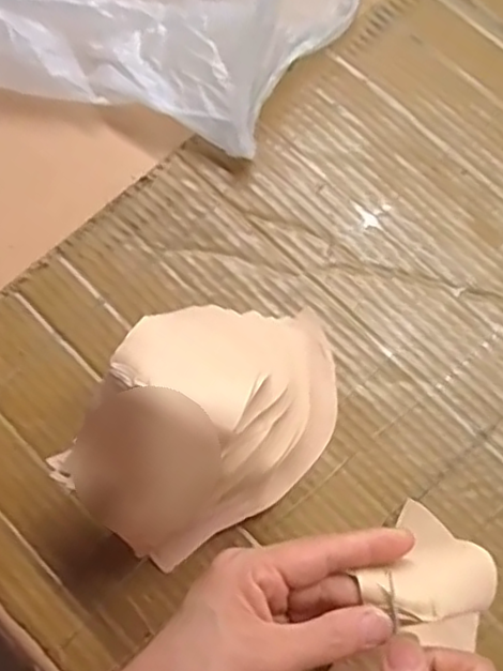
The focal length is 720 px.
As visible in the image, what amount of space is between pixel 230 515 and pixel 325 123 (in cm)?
29.4

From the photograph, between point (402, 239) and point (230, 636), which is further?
point (402, 239)

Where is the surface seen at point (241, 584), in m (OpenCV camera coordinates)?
(-0.004, 0.110, 0.307)

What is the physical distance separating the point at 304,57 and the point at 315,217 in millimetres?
133

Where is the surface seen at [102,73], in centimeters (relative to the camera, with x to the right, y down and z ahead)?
(-10.7, -18.5, 54.5)

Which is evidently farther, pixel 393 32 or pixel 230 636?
pixel 393 32

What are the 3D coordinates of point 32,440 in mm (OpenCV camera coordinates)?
(-140, 68, 458)

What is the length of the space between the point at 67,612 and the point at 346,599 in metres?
0.187

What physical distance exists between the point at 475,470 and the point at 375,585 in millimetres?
159

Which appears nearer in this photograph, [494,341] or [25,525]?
[25,525]

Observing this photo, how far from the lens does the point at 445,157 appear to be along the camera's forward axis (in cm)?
53.2

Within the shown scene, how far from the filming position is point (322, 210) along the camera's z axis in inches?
20.41

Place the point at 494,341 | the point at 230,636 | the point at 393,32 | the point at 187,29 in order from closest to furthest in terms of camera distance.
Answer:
the point at 230,636 → the point at 494,341 → the point at 187,29 → the point at 393,32

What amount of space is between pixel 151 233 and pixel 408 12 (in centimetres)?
26.6

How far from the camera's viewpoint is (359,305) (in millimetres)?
491

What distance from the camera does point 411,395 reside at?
0.464 meters

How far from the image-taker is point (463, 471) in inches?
17.53

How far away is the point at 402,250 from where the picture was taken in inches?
19.88

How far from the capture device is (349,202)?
52.0cm

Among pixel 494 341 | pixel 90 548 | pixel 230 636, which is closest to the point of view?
pixel 230 636

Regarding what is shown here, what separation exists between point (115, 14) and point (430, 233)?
0.273 metres

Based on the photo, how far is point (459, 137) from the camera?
1.764ft

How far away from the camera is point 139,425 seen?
35.9 cm
